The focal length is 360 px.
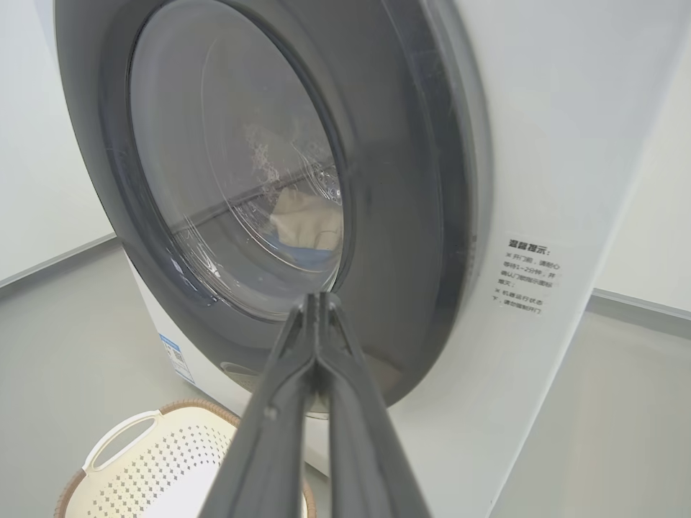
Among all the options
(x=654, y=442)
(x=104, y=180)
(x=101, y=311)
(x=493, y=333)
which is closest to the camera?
(x=493, y=333)

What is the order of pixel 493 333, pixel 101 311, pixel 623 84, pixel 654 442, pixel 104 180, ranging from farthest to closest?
pixel 101 311 > pixel 654 442 > pixel 104 180 > pixel 493 333 > pixel 623 84

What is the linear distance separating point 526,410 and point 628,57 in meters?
0.23

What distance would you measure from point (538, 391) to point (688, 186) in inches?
27.32

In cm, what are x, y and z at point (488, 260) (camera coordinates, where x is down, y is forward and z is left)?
(0.1, 24.0, -9.2)

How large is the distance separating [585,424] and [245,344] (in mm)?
647

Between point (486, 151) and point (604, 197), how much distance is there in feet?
0.21

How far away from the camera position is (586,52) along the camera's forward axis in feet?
0.54

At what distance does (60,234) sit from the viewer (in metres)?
1.10

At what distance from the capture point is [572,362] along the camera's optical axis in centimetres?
80.0

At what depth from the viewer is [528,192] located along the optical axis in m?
0.21

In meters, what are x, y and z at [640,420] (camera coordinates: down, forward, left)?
(0.299, 0.685, -0.545)

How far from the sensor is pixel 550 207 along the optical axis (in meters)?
0.20

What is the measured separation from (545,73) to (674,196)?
74.1 centimetres

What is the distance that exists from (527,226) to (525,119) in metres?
0.06

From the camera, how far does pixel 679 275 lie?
2.486 ft

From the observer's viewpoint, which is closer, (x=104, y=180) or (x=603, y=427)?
(x=104, y=180)

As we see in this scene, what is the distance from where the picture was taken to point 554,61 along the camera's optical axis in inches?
6.81

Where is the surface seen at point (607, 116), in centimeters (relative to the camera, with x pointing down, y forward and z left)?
(-6.7, 17.2, -12.2)

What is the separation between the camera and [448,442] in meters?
0.33

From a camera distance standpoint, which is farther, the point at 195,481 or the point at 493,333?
the point at 195,481

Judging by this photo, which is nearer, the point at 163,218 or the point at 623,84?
the point at 623,84

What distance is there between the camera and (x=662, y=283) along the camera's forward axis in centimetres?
77.9
